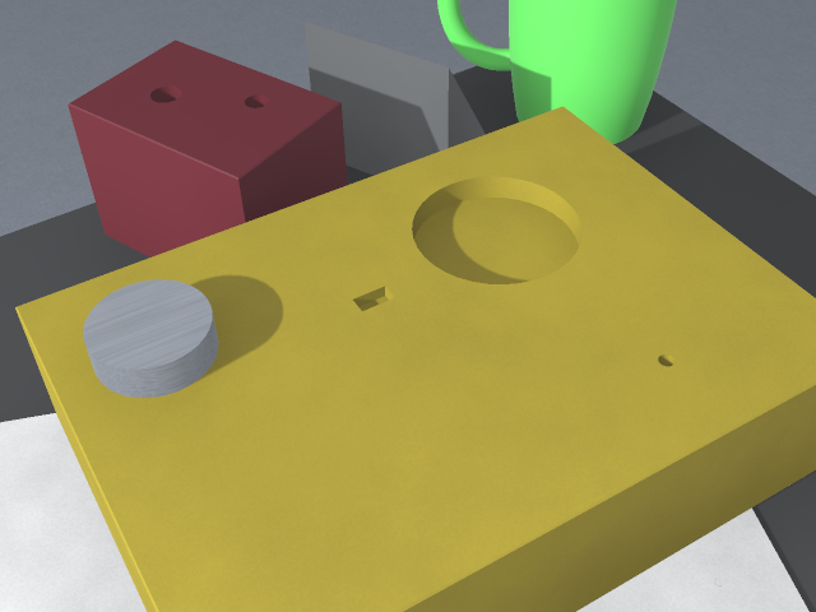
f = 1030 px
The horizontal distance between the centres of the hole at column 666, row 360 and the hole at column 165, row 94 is 21 cm.
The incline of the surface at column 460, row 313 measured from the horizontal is 0 deg.
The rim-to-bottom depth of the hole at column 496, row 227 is 1 cm.
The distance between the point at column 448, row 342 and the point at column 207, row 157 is 11 cm.
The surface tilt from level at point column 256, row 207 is 90 deg.
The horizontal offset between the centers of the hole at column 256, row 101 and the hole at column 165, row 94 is 3 cm.
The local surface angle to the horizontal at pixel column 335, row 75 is 90 deg.
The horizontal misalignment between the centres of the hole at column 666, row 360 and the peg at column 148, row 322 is 14 cm.
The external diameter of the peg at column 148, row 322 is 4 cm.
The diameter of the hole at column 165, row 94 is 1 cm.
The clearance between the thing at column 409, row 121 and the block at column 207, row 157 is 4 cm.
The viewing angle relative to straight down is 46 deg.
